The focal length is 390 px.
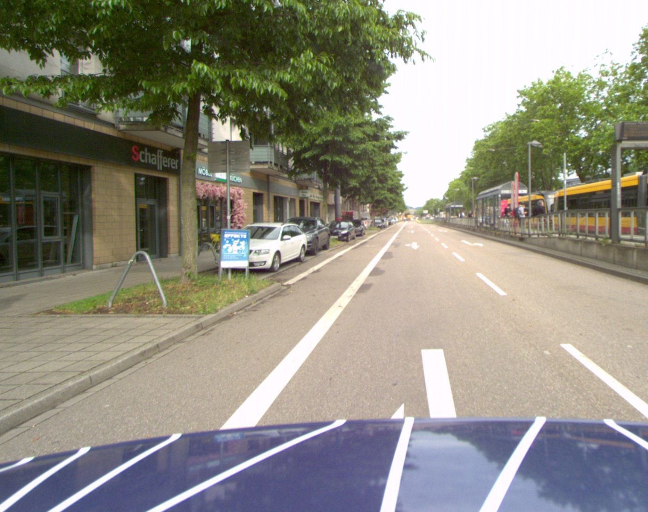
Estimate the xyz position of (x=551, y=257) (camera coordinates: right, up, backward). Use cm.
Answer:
(775, -10, -1194)

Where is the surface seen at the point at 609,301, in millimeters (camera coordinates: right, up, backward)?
(5297, -890, -6322)

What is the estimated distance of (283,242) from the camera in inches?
512

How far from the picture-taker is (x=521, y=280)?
29.3 feet

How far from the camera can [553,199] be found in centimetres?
3063

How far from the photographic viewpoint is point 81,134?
1201 centimetres

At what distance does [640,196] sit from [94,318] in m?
21.0

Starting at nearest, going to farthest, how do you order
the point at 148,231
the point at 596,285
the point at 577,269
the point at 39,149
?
1. the point at 596,285
2. the point at 577,269
3. the point at 39,149
4. the point at 148,231

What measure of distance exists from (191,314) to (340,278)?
4809 millimetres

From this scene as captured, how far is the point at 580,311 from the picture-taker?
585cm

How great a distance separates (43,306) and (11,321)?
3.55ft

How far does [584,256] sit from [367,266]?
7013 mm

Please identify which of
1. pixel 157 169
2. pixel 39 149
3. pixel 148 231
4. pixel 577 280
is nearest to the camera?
pixel 577 280

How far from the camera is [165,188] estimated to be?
51.9 ft

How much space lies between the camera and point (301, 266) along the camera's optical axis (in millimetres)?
15040

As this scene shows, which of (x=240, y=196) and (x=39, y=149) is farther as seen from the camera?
(x=240, y=196)

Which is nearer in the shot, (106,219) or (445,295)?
(445,295)

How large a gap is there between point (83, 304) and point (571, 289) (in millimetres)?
9943

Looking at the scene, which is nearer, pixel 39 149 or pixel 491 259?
pixel 39 149

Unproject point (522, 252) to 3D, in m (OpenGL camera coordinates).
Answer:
(8.19, 0.08, -14.69)

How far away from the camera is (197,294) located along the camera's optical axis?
8.52 metres

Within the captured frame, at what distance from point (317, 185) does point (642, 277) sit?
2786 centimetres

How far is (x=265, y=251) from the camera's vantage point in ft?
39.7
